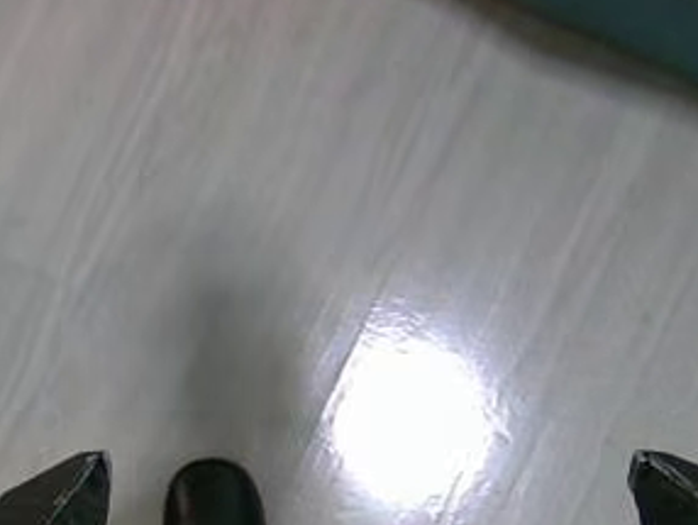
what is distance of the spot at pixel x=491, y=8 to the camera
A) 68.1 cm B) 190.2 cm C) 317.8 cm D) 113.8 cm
A
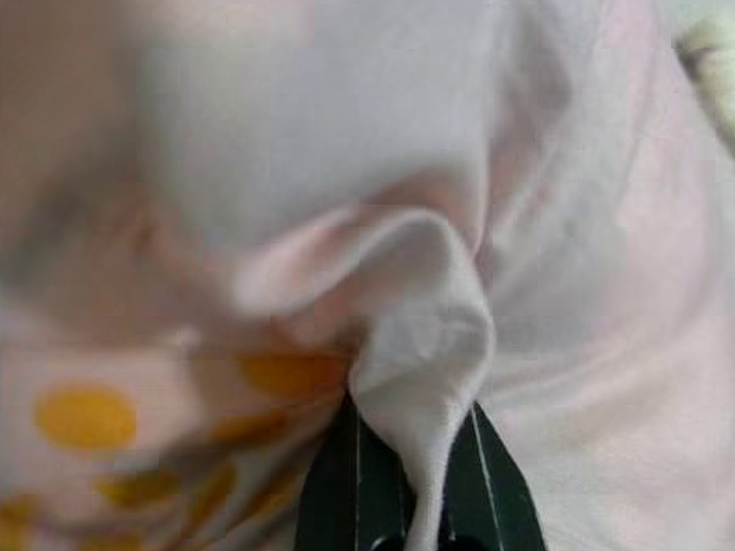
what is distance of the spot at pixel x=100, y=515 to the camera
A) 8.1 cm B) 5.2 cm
A
